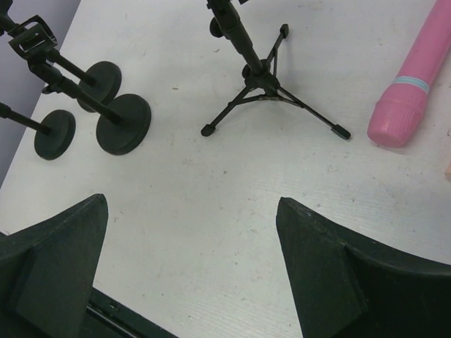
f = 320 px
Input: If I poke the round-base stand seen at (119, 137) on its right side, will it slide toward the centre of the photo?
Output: no
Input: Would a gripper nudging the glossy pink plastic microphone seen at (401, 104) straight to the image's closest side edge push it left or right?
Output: right
